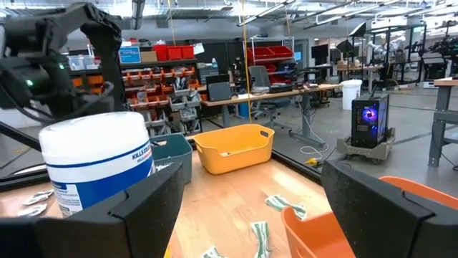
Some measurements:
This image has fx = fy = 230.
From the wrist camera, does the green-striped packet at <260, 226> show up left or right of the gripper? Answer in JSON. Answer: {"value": "right"}
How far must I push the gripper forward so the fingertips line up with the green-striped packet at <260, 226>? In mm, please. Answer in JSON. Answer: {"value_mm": 200}
